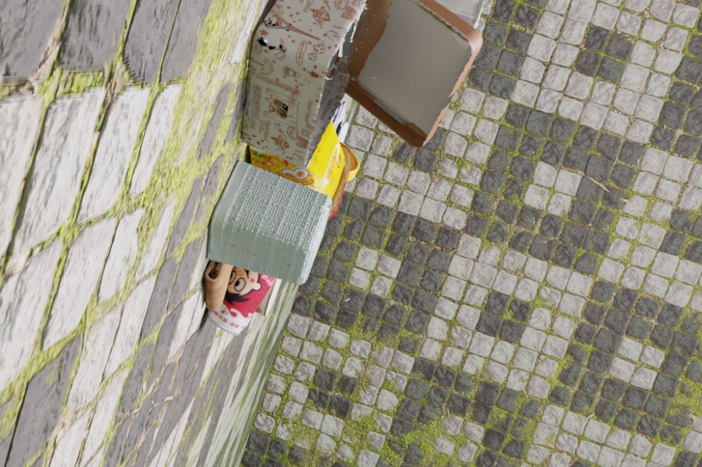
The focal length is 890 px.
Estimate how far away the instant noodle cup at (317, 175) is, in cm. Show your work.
Edge pixels: (249, 150), (336, 211)
Actual size: about 12.6 cm
Size in the image = sqrt((336 - 249)^2 + (211 - 150)^2) = 106 px
Depth = focal length * actual size / size in the image = 890 * 12.6 / 106 = 105.8 cm
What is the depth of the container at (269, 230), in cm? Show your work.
Edge pixels: (215, 207), (320, 246)
Actual size: about 12.1 cm
Size in the image = sqrt((320 - 215)^2 + (246 - 207)^2) = 112 px
Depth = focal length * actual size / size in the image = 890 * 12.1 / 112 = 96.2 cm
